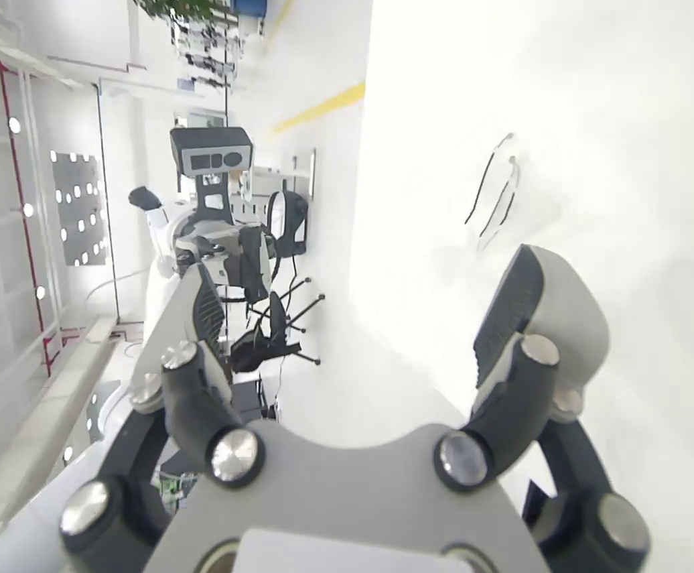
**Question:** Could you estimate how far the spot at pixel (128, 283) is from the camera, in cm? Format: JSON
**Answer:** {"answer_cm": 665.9}

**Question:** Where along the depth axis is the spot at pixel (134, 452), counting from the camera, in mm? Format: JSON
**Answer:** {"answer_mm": 73}

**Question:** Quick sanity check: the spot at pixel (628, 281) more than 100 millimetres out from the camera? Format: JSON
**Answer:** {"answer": true}

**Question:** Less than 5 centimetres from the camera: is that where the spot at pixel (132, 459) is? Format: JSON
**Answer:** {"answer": false}

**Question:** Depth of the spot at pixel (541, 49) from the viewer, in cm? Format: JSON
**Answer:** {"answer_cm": 22.0}

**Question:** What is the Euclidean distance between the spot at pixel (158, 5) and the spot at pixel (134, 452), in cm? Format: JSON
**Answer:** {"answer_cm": 640.2}

